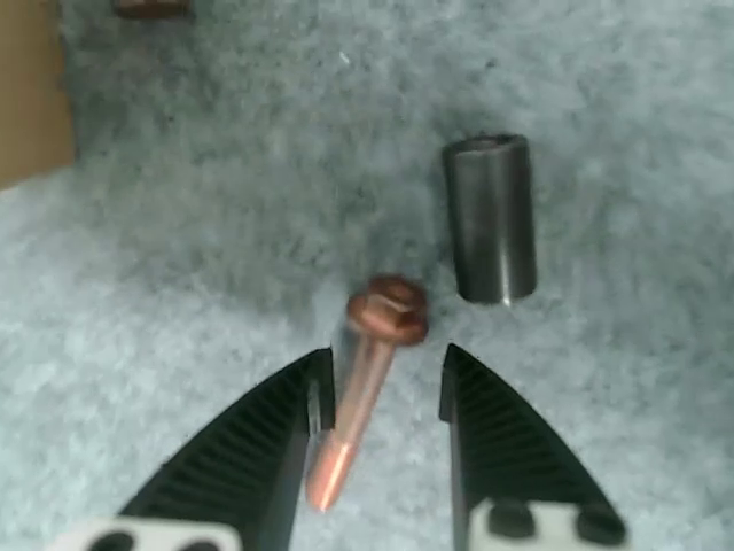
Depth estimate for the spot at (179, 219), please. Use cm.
13.0 cm

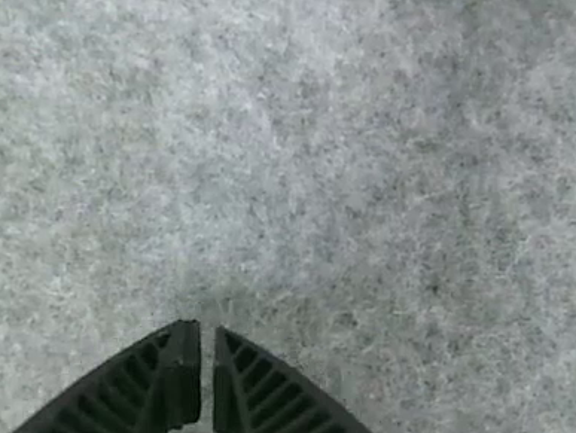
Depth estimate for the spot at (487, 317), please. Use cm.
14.9 cm

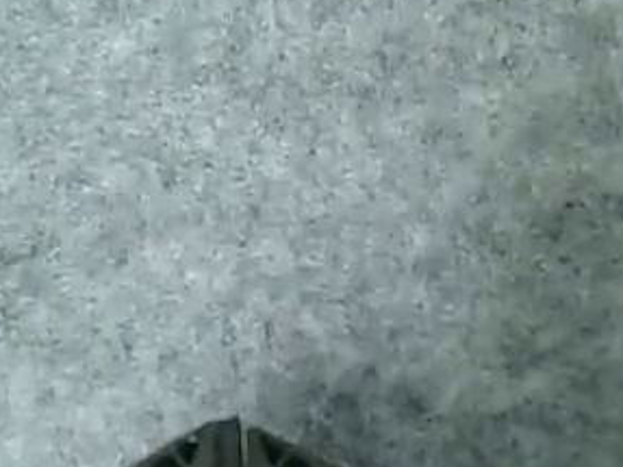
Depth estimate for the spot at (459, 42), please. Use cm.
18.1 cm

